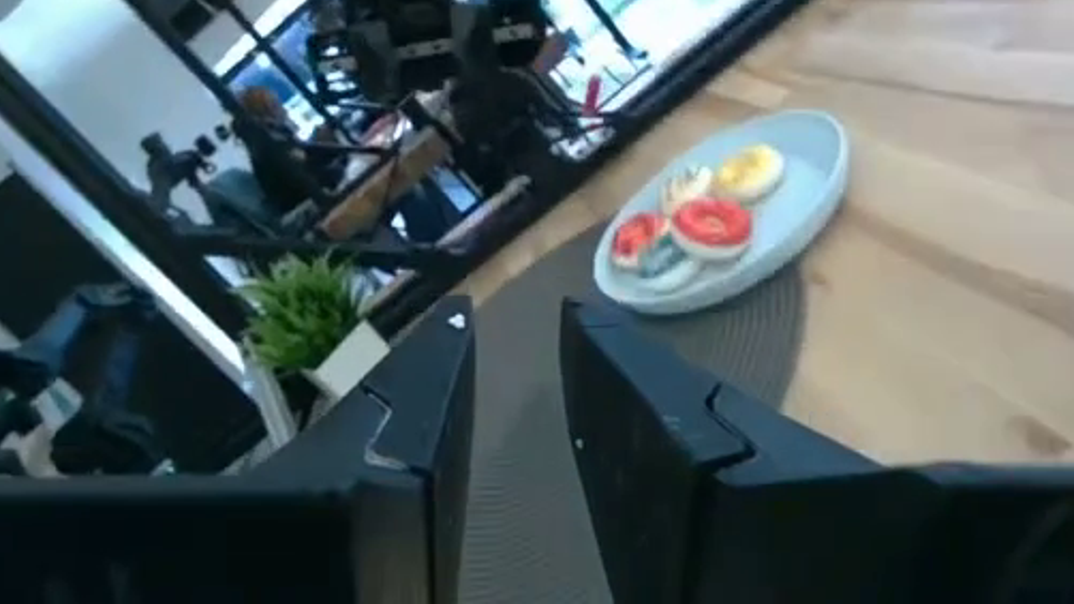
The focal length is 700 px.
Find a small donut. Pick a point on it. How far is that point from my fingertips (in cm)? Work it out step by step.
Where the fingertips would meet: pixel (530, 333), depth ≈ 10.9 cm
Small donut: pixel (749, 174), depth ≈ 46.1 cm
Forward = object depth - fingertip depth = 46.1 - 10.9 = 35.2 cm
Right of the fingertips ≈ 18.0 cm
Down from the fingertips ≈ -4.5 cm
Total distance = √(forward² + right² + down²) = √(35.2² + 18.0² + (-4.5)²) = 39.8 cm
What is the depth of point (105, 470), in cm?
79.3
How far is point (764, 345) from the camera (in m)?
0.36
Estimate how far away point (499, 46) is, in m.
0.56
